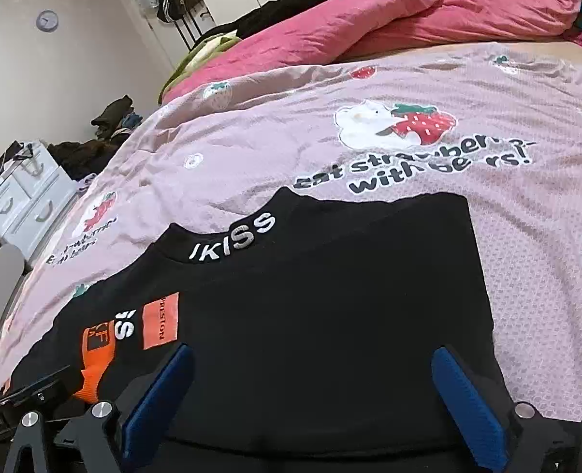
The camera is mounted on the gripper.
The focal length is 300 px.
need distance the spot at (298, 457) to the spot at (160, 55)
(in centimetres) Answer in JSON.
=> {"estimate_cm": 358.7}
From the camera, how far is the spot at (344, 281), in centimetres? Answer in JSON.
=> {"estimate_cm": 18.4}
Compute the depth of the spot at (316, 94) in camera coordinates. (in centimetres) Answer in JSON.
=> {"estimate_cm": 47.8}
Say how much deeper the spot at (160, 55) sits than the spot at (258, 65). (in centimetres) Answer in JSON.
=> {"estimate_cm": 200.9}
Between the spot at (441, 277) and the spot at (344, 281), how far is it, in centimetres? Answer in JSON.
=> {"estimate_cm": 6.1}
